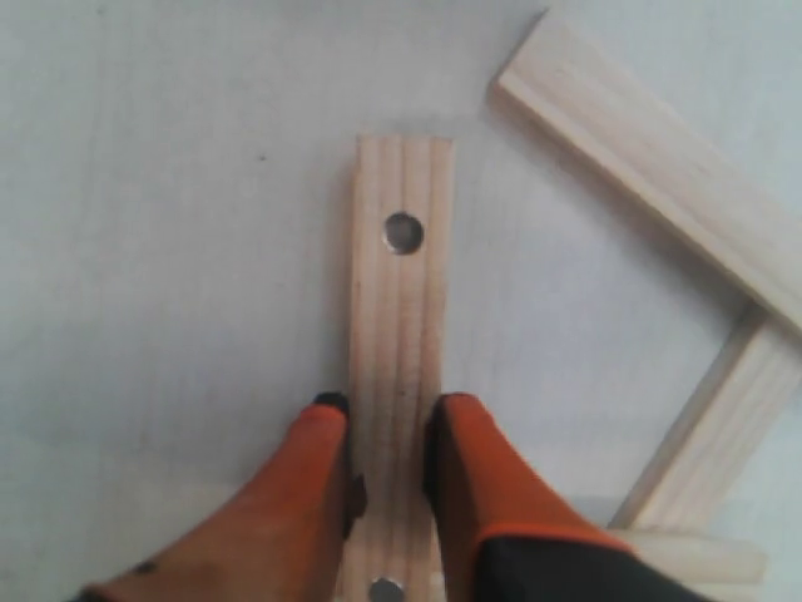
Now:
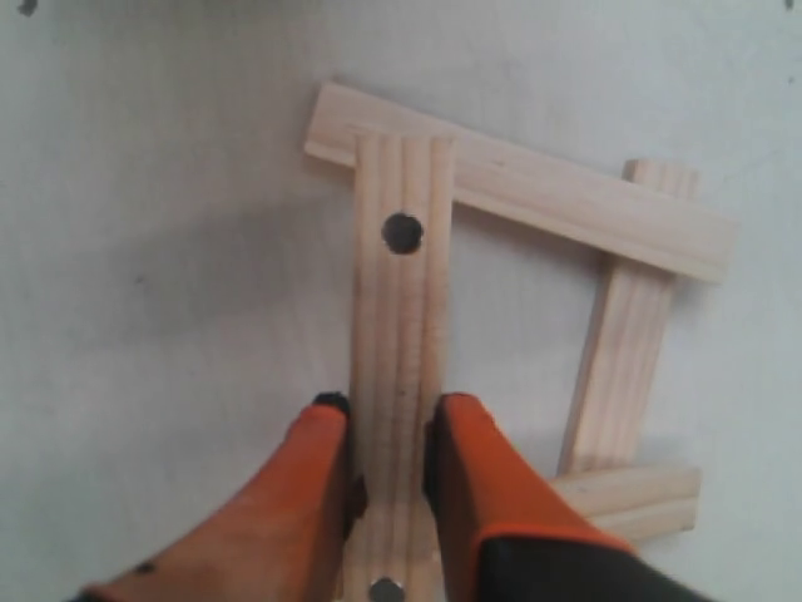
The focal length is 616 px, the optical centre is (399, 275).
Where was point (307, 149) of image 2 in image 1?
[502, 81]
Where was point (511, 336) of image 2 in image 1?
[632, 366]
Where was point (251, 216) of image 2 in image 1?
[413, 135]
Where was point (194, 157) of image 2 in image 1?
[377, 44]
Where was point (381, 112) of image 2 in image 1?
[597, 68]
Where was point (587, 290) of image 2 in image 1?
[725, 342]
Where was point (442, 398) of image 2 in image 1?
on the gripper
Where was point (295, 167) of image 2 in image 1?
[481, 96]
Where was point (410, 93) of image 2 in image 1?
[633, 58]
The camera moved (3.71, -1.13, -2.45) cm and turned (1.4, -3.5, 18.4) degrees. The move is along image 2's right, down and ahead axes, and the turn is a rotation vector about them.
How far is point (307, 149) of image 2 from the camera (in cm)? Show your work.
Match in image 1: (502, 81)
Lens distortion: small
Corrected for the turn = (502, 81) rotated by (-1.4, 3.5, -18.4) degrees = (475, 67)
Parallax in x = 475 - 307 = 168 px
Pixels from centre = 475 - 399 = 76 px
Depth = (focal length * move right - pixels from centre * move ahead) / parallax = (616 * 3.71 - 76 * (-2.45)) / 168 = (2285.36 - (-186.2)) / 168 = 2471.56 / 168 = 14.7 cm
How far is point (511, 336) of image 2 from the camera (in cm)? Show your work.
Match in image 1: (632, 366)
Lens distortion: small
Corrected for the turn = (632, 366) rotated by (-1.4, 3.5, -18.4) degrees = (696, 297)
Parallax in x = 696 - 511 = 185 px
Pixels from centre = 696 - 399 = 297 px
Depth = (focal length * move right - pixels from centre * move ahead) / parallax = (616 * 3.71 - 297 * (-2.45)) / 185 = (2285.36 - (-727.65)) / 185 = 3013.01 / 185 = 16.3 cm
